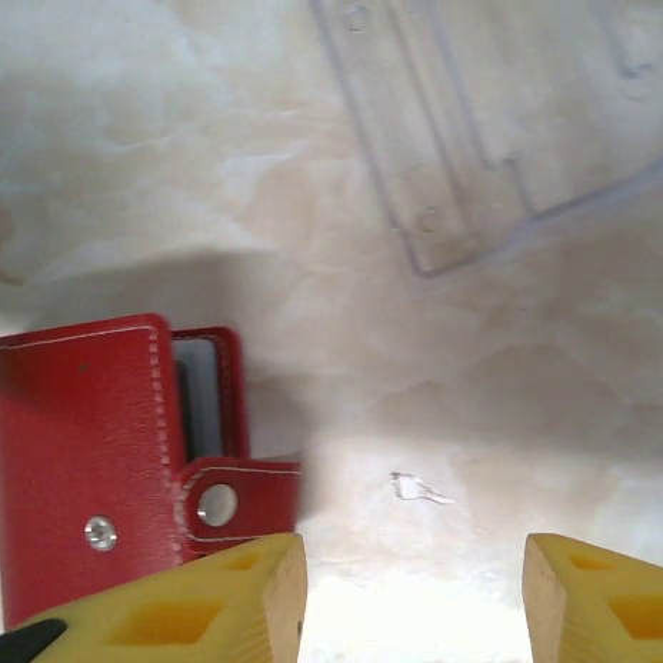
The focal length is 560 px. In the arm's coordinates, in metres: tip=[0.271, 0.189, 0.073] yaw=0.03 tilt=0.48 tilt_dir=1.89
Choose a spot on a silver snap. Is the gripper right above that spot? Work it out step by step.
Silver snap: at (216, 505)
Going straight down, the gripper lands at: (448, 477)
Error right in the image ≈ -0.051 m
Error up in the image ≈ 0.000 m
Image right, in the arm's axes = (cos(yaw), sin(yaw)) = (cos(0.03), sin(0.03)) = (1.000, 0.030)
Image up, in the arm's axes = (-sin(yaw), cos(yaw)) = (-0.030, 1.000)
Move = error right × image right + error up × image up = -0.051 × (1.000, 0.030) + 0.000 × (-0.030, 1.000) = (-0.051, -0.002) m
New position = tip + move = (0.271, 0.189) + (-0.051, -0.002) = (0.220, 0.187) m
Length of the move = √((-0.051)² + (-0.002)²) = 0.051 m
Lined up (within 0.02 m)? 0.051 ≥ 0.02, so no
